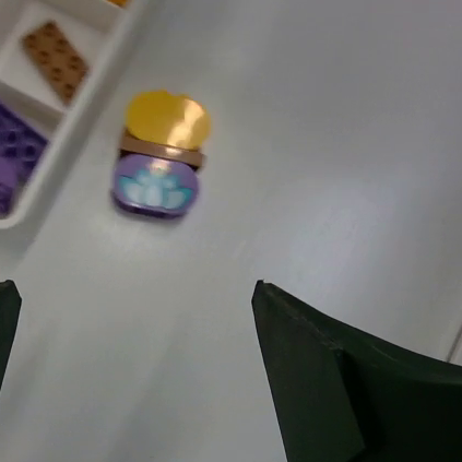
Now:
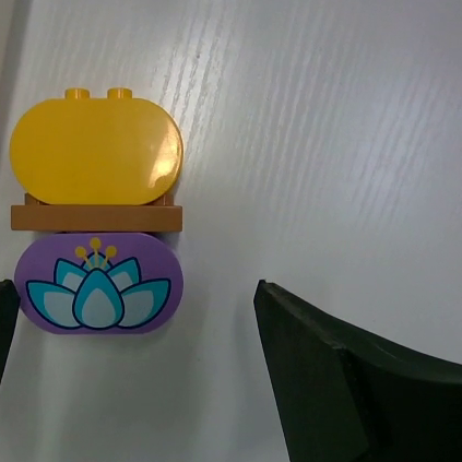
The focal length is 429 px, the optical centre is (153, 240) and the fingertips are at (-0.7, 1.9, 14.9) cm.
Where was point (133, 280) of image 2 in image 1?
[175, 185]
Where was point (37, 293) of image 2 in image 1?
[124, 182]
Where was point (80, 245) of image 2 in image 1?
[151, 163]
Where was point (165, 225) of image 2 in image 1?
[195, 162]
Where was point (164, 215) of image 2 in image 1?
[195, 157]
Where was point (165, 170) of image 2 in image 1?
[200, 134]
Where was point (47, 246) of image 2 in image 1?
[134, 160]
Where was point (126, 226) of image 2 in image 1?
[175, 158]
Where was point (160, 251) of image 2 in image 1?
[190, 175]
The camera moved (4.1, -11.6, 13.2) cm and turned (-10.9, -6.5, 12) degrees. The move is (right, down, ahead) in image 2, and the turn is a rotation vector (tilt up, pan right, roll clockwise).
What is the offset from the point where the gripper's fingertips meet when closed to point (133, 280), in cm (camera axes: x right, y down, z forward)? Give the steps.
Match in image 1: (175, 185)
Lens distortion: small
Without the rotation = (175, 185) rotated by (10.9, 6.5, -12) degrees = (205, 89)
Disparity in y = 89 − 280 = -191 px
Pixels from centre = 89 − 240 = -151 px
Depth = (focal length × move down − pixels from centre × move ahead) ÷ disparity = (429 × (-11.6) − (-151) × 13.2) ÷ (-191) = (-4976.4 − (-1993.2)) ÷ (-191) = -2983.2 ÷ (-191) = 15.6 cm
Right of the camera = (x − centre x) × depth ÷ focal length = (133 − 153) × 15.6 ÷ 429 = -0.7 cm
Down from the camera = (y − centre y) × depth ÷ focal length = (280 − 240) × 15.6 ÷ 429 = 1.5 cm
Offset = (right, down, depth) − fingertips = (-0.7, 1.5, 15.6) − (-0.7, 1.9, 14.9) = (0.0, -0.4, 0.7) cm
Between the fingers? maybe
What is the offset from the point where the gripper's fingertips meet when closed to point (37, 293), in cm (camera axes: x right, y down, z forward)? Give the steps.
Match in image 1: (124, 182)
Lens distortion: small
Without the rotation = (124, 182) rotated by (10.9, 6.5, -12) degrees = (152, 99)
Disparity in y = 99 − 293 = -194 px
Pixels from centre = 99 − 240 = -141 px
Depth = (focal length × move down − pixels from centre × move ahead) ÷ disparity = (429 × (-11.6) − (-141) × 13.2) ÷ (-194) = (-4976.4 − (-1861.2)) ÷ (-194) = -3115.2 ÷ (-194) = 16.1 cm
Right of the camera = (x − centre x) × depth ÷ focal length = (37 − 153) × 16.1 ÷ 429 = -4.4 cm
Down from the camera = (y − centre y) × depth ÷ focal length = (293 − 240) × 16.1 ÷ 429 = 2.0 cm
Offset = (right, down, depth) − fingertips = (-4.4, 2.0, 16.1) − (-0.7, 1.9, 14.9) = (-3.7, 0.1, 1.2) cm
Between the fingers? maybe
